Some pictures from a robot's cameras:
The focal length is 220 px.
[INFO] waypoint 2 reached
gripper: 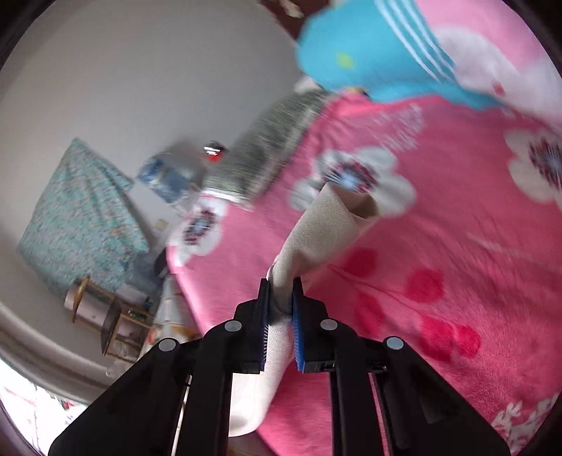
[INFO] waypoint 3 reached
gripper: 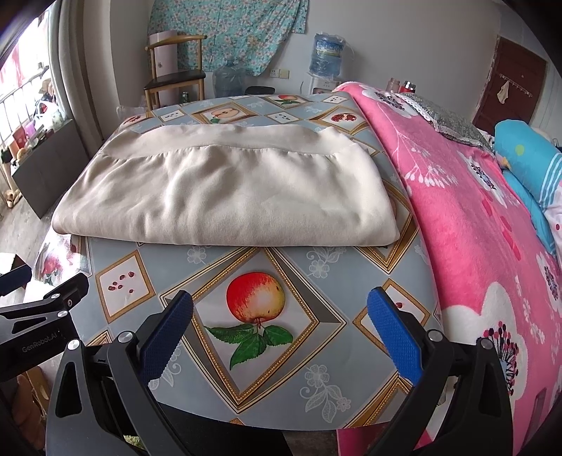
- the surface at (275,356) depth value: 16.8 centimeters
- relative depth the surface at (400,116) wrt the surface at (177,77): -52.4 centimeters
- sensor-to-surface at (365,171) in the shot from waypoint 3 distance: 28.1 centimeters
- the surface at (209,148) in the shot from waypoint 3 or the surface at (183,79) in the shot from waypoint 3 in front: the surface at (209,148) in the shot from waypoint 3
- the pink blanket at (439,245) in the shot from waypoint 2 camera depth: 20.8 centimeters
